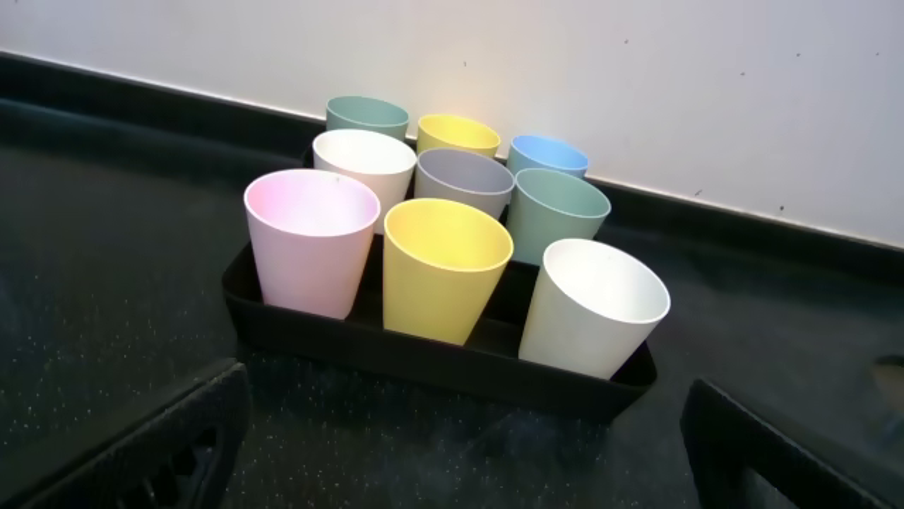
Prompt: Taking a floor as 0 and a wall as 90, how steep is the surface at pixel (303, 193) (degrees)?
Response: 70°

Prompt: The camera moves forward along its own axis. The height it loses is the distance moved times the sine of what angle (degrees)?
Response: 32°

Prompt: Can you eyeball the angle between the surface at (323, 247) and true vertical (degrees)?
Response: 7°

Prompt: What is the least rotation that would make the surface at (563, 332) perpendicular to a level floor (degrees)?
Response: 6°

